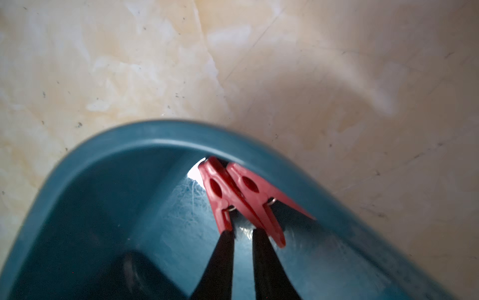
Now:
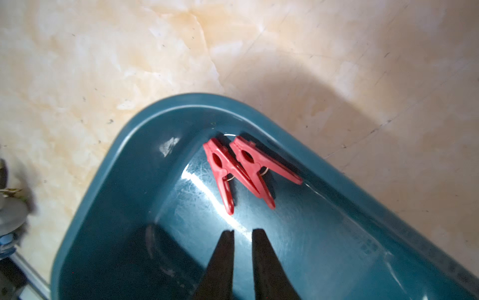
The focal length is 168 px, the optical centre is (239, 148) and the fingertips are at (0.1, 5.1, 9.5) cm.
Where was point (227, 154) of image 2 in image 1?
[228, 180]
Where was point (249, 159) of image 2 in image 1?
[253, 187]
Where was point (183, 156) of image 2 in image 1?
[172, 174]
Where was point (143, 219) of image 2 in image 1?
[121, 246]
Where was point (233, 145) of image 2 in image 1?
[232, 170]
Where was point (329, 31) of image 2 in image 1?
[372, 17]
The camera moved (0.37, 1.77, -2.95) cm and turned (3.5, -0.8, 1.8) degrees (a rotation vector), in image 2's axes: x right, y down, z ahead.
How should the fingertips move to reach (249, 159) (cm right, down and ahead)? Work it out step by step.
Match in image 1: (253, 187)
Lens distortion: small
With the camera's turn undone = (253, 187) rotated by (-3.5, 0.8, -1.8) degrees = (257, 198)
Disparity in y = 198 - 159 = 39 px
Pixels from centre = 198 - 148 = 50 px
Depth = (focal length * move down - pixels from centre * move ahead) / disparity = (168 * 1.77 - 50 * (-2.95)) / 39 = (297.36 - (-147.5)) / 39 = 444.86 / 39 = 11.4 cm
Right of the camera = (x - centre x) * depth / focal length = (249 - 239) * 11.4 / 168 = 0.7 cm
Down from the camera = (y - centre y) * depth / focal length = (159 - 148) * 11.4 / 168 = 0.7 cm
From the fingertips = (right, down, depth) - fingertips = (0.7, 0.7, 11.4) - (0.1, 5.1, 9.5) = (0.6, -4.4, 1.9) cm
Between the fingers? no
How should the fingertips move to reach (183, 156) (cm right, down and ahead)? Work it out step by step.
Match in image 1: (172, 174)
Lens distortion: small
With the camera's turn undone = (172, 174) rotated by (-3.5, 0.8, -1.8) degrees = (175, 187)
Disparity in y = 187 - 156 = 31 px
Pixels from centre = 187 - 148 = 39 px
Depth = (focal length * move down - pixels from centre * move ahead) / disparity = (168 * 1.77 - 39 * (-2.95)) / 31 = (297.36 - (-115.05)) / 31 = 412.41 / 31 = 13.3 cm
Right of the camera = (x - centre x) * depth / focal length = (183 - 239) * 13.3 / 168 = -4.4 cm
Down from the camera = (y - centre y) * depth / focal length = (156 - 148) * 13.3 / 168 = 0.6 cm
From the fingertips = (right, down, depth) - fingertips = (-4.4, 0.6, 13.3) - (0.1, 5.1, 9.5) = (-4.5, -4.5, 3.8) cm
Between the fingers? no
